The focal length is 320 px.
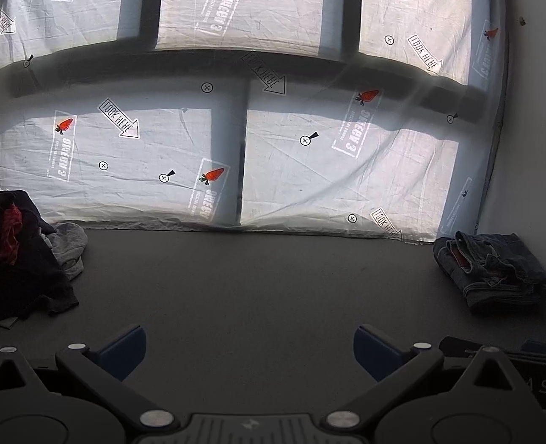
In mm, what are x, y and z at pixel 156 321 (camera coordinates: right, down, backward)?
(-217, 183, -547)

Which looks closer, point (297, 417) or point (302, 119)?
point (297, 417)

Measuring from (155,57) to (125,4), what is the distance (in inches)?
7.71

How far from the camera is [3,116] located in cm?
68.2

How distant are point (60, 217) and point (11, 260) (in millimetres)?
385

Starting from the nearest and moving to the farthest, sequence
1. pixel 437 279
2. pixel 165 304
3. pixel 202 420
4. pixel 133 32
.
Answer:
pixel 202 420, pixel 165 304, pixel 133 32, pixel 437 279

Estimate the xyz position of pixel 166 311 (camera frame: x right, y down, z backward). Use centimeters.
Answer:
(-20.4, 17.1, -57.4)

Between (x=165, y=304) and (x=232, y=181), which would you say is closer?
(x=165, y=304)

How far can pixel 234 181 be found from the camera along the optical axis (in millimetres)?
884

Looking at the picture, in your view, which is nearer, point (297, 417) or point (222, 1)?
point (297, 417)

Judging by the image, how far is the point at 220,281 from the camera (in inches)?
27.35

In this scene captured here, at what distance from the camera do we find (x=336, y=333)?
1.887 ft

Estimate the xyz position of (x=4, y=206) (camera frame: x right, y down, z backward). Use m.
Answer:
(-0.608, -0.053, -0.539)

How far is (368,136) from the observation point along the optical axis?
0.857m

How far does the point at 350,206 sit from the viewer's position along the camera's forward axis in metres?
0.956

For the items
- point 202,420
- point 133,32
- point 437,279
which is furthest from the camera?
point 437,279

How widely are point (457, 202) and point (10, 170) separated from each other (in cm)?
146.8

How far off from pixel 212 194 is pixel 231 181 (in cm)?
6.9

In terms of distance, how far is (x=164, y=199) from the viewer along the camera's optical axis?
0.892m

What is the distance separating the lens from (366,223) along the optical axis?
38.88 inches

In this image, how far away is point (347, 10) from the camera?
2.349ft

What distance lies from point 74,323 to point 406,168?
0.954 metres

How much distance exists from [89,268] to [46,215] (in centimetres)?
35.6
